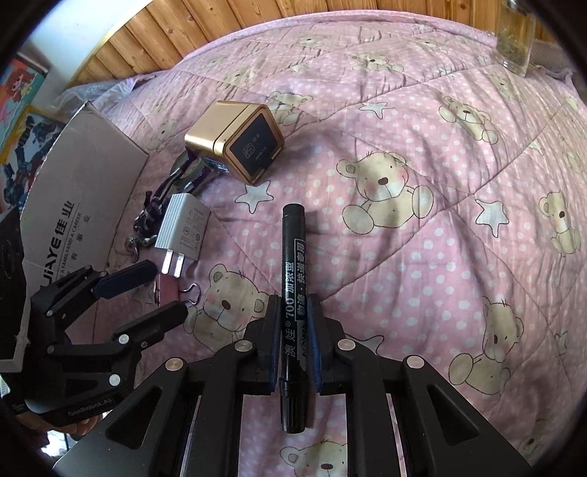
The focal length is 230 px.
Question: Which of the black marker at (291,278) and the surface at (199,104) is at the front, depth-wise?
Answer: The black marker at (291,278).

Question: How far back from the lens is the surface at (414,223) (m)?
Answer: 0.117 m.

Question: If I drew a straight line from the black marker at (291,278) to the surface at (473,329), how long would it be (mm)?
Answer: 106 mm.

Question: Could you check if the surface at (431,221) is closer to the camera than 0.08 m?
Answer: No.

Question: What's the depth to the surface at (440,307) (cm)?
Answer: 9.8 cm.

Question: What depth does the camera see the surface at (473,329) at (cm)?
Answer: 8.4 cm.

